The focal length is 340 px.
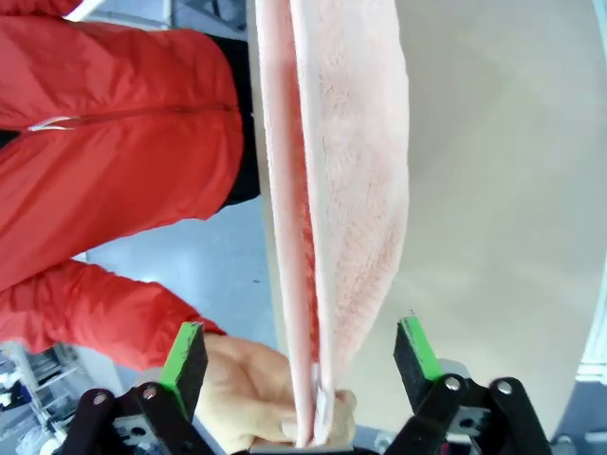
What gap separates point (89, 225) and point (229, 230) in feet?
4.719

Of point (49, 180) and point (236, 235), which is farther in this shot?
point (236, 235)

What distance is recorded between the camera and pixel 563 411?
0.447 m

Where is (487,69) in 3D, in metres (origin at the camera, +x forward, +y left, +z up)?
(0.404, -0.263, 0.233)

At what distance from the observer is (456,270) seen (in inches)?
19.61

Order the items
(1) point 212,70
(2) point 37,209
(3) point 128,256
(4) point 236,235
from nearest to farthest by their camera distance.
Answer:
(2) point 37,209
(1) point 212,70
(4) point 236,235
(3) point 128,256

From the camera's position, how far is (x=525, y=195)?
42.3 cm

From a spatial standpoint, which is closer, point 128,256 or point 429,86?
point 429,86

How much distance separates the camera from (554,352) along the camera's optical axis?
1.456 ft

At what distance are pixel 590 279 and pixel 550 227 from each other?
11.5 cm

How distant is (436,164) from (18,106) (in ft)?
1.878

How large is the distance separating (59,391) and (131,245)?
3608 mm

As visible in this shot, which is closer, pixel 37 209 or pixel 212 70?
pixel 37 209

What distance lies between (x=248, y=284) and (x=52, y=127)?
160.2cm

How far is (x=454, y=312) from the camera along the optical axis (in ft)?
1.685

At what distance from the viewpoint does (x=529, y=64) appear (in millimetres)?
371

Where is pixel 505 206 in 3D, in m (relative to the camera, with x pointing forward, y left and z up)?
(0.441, -0.296, 0.039)

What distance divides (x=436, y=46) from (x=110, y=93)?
462mm

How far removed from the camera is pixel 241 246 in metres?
1.827

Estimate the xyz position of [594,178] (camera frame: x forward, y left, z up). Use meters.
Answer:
(0.364, -0.420, 0.078)

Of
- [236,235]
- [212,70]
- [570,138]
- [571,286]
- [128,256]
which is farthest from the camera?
[128,256]

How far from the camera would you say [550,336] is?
0.443 m

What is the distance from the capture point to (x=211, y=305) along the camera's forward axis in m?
2.060
